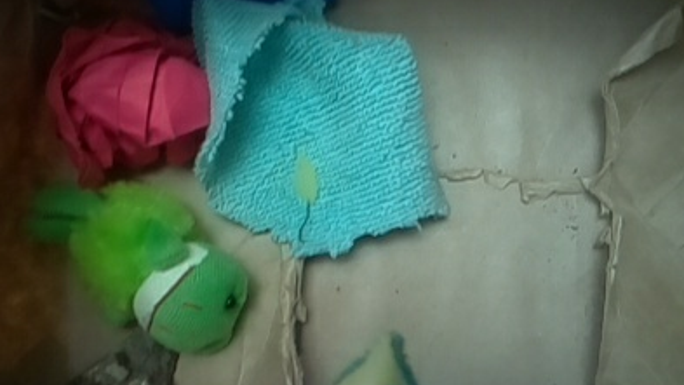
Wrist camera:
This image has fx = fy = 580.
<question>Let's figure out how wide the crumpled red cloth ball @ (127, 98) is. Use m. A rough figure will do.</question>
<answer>Close to 0.05m.</answer>
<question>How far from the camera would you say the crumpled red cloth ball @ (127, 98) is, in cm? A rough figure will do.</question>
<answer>Approximately 16cm.</answer>
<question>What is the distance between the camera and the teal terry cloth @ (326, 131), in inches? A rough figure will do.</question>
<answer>Maybe 7in.</answer>
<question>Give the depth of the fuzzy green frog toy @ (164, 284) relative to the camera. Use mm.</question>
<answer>170mm or so.</answer>
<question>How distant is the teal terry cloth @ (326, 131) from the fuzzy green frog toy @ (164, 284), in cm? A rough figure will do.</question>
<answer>7cm or so.</answer>
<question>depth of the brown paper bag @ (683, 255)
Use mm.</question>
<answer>183mm.</answer>
